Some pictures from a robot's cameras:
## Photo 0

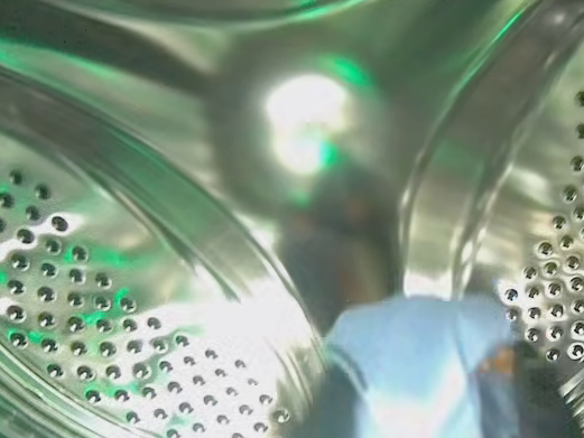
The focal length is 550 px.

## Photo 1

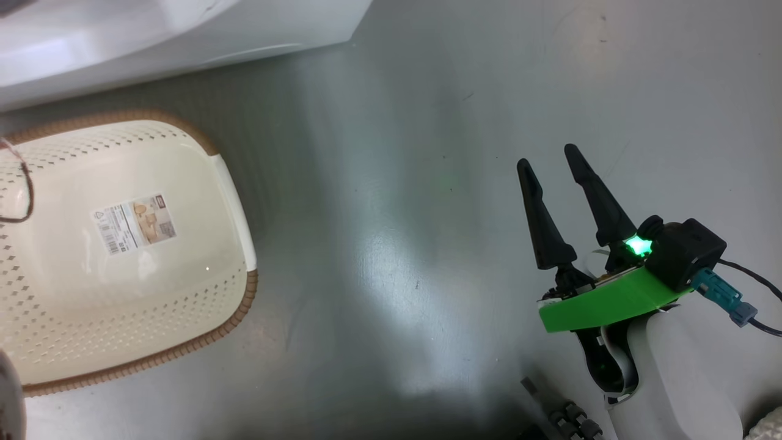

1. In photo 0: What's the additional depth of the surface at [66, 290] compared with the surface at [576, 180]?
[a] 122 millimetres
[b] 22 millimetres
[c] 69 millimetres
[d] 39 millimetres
[c] 69 millimetres
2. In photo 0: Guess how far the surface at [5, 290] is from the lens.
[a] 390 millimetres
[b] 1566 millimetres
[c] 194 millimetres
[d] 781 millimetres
[a] 390 millimetres
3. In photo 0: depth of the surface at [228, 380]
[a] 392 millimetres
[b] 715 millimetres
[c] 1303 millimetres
[a] 392 millimetres
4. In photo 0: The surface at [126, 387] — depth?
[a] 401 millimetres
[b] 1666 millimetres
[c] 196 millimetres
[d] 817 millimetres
[a] 401 millimetres
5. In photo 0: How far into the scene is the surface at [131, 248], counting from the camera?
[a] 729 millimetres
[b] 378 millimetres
[b] 378 millimetres
